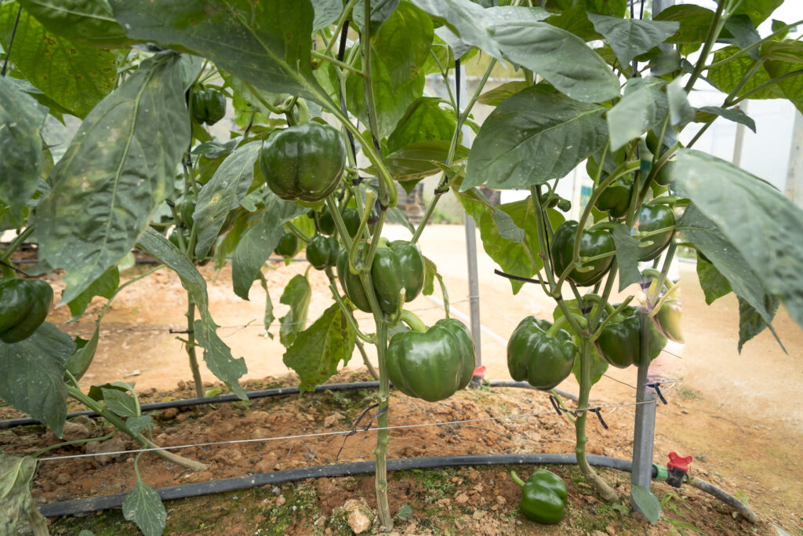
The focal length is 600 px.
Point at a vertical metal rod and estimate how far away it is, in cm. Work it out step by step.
Location: (643, 415)
Opposite edges: (640, 510), (644, 311)
Apparent size = √((644 − 640)² + (510 − 311)²) = 199 px
Physical size ≈ 23.5 cm
Depth = focal length × physical size ÷ apparent size = 600 × 23.5 ÷ 199 = 70.9 cm
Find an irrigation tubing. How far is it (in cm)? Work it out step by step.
Location: (357, 468)
Opposite edges: (39, 506), (733, 497)
Apparent size = √((733 − 39)² + (506 − 497)²) = 694 px
Physical size ≈ 88.2 cm
Depth = focal length × physical size ÷ apparent size = 600 × 88.2 ÷ 694 = 76.3 cm
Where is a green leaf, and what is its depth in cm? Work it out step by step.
Location: (114, 174)
Opposite edges: (62, 300), (175, 56)
Apparent size = √((175 − 62)² + (300 − 56)²) = 269 px
Physical size ≈ 17.6 cm
Depth = focal length × physical size ÷ apparent size = 600 × 17.6 ÷ 269 = 39.3 cm
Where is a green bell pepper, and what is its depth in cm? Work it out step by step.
Location: (386, 276)
Opposite edges: (343, 289), (423, 264)
Apparent size = √((423 − 343)² + (289 − 264)²) = 84 px
Physical size ≈ 8.1 cm
Depth = focal length × physical size ÷ apparent size = 600 × 8.1 ÷ 84 = 57.9 cm
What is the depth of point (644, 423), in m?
0.698
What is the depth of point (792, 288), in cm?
32.0
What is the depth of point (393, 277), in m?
0.559
